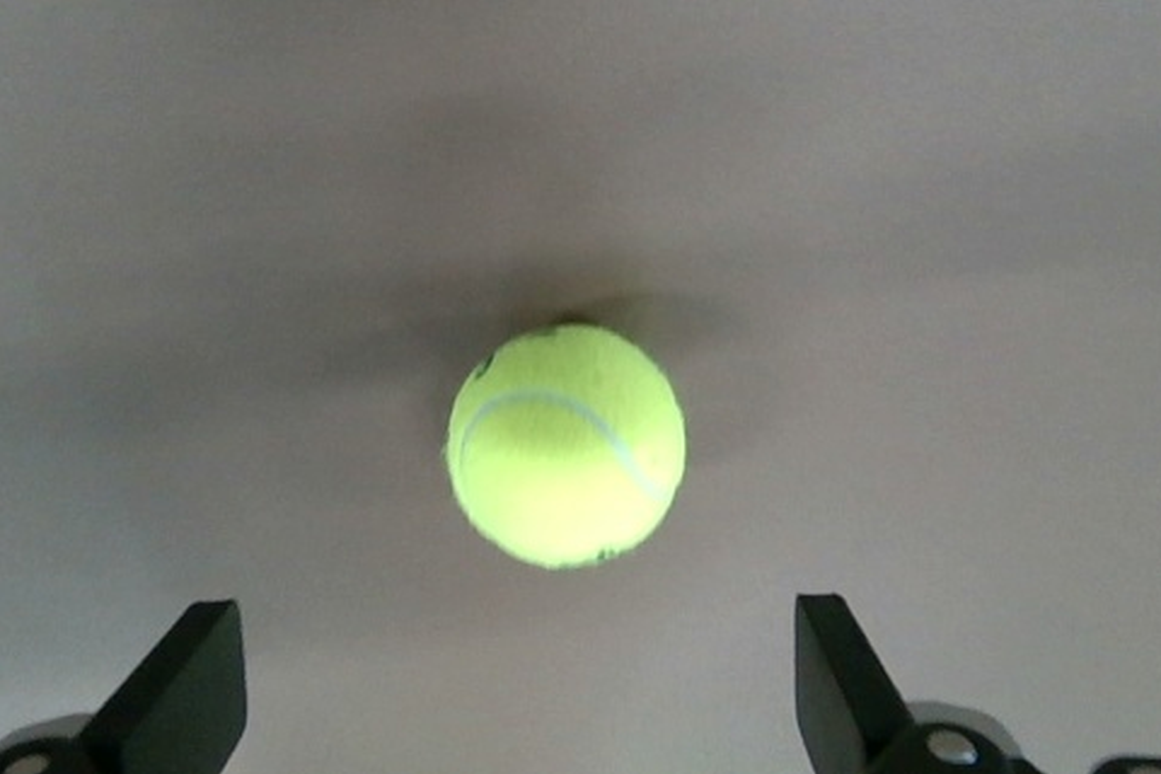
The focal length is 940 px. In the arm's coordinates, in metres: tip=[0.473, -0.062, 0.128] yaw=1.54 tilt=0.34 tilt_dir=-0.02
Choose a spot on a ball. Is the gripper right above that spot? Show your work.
Ball: at (567, 446)
Where the gripper would land: (538, 273)
Error right in the picture ≈ 0.008 m
Error up in the picture ≈ -0.027 m
Picture right, in the arm's axes = (cos(yaw), sin(yaw)) = (cos(1.54), sin(1.54)) = (0.031, 1.000)
Picture up, in the arm's axes = (-sin(yaw), cos(yaw)) = (-1.000, 0.031)
Move = error right × picture right + error up × picture up = 0.008 × (0.031, 1.000) + (-0.027) × (-1.000, 0.031) = (0.027, 0.007) m
Target = tip + move = (0.473, -0.062) + (0.027, 0.007) = (0.500, -0.055) m
Distance to move = √(0.027² + 0.007²) = 0.028 m
Lined up (within 0.02 m)? 0.028 ≥ 0.02, so no
